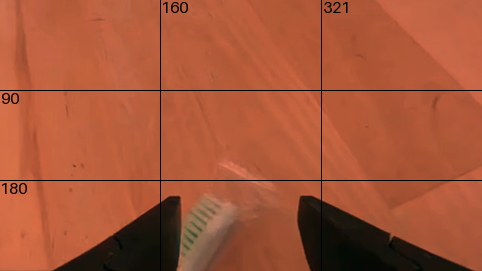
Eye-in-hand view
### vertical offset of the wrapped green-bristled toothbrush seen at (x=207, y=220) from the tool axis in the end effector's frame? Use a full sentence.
The up/down offset of the wrapped green-bristled toothbrush seen at (x=207, y=220) from the tool axis, in the end effector's frame, is 1.2 cm down.

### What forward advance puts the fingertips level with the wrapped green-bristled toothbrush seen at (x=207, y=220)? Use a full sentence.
The approach depth from the fingertips to the wrapped green-bristled toothbrush seen at (x=207, y=220) is about 1.1 cm.

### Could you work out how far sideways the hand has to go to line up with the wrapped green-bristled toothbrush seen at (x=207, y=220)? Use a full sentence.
The left/right displacement of the wrapped green-bristled toothbrush seen at (x=207, y=220) relative to the tool tip is 1.1 cm left.

